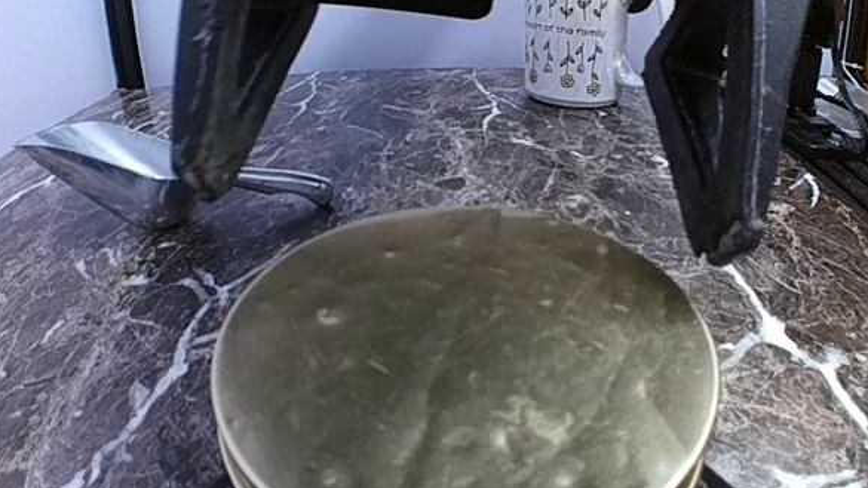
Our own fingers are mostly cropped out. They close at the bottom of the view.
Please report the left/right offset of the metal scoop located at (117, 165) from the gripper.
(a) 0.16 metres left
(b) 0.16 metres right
a
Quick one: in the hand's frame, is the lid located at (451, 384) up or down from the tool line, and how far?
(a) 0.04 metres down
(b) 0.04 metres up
b
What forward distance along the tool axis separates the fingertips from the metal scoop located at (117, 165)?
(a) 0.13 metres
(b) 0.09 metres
a
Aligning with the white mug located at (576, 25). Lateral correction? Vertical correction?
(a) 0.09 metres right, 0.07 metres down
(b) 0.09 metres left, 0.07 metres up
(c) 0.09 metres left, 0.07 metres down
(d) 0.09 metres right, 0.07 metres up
d
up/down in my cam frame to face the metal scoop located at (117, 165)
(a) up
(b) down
a
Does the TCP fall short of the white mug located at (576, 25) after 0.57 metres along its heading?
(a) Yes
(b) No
b
